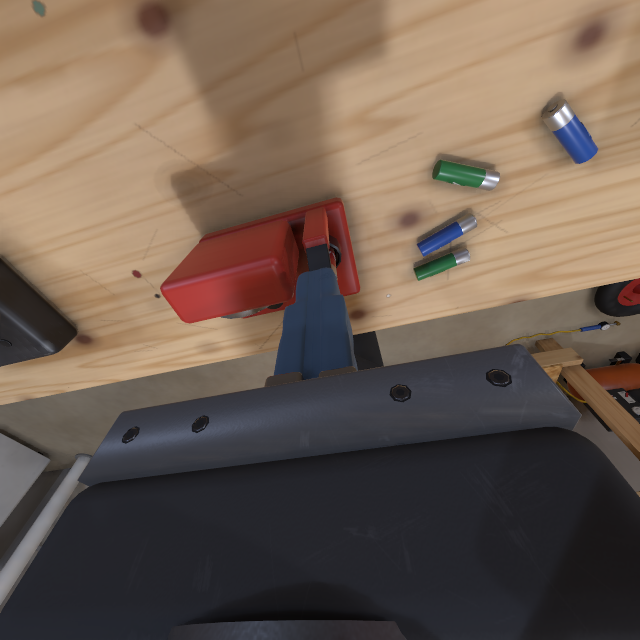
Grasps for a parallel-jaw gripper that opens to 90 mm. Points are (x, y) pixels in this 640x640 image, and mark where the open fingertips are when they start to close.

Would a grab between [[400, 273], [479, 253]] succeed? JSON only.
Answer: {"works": true}

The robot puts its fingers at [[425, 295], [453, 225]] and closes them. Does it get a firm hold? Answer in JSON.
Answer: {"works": false, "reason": "blocked"}

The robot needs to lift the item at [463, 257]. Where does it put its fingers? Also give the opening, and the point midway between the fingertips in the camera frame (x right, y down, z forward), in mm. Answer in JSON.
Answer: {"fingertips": [[406, 288], [478, 232]], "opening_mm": 79, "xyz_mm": [116, -56, 263]}

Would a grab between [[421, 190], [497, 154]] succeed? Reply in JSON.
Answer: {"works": false, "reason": "slips"}

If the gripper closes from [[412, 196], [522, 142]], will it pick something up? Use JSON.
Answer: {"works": false, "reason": "slips"}

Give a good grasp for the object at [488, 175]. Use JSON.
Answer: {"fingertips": [[453, 198], [475, 147]]}

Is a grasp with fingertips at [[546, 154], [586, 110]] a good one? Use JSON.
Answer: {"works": true}

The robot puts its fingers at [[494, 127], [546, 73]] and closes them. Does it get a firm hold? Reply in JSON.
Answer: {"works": false, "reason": "misses"}

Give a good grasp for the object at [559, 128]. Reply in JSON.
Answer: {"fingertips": [[541, 156], [593, 105]]}

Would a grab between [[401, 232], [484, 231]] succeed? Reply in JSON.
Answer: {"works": false, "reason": "slips"}

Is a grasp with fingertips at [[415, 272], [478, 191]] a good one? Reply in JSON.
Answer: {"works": false, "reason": "blocked"}

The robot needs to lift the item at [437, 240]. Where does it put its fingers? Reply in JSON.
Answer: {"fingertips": [[400, 251], [490, 212]]}

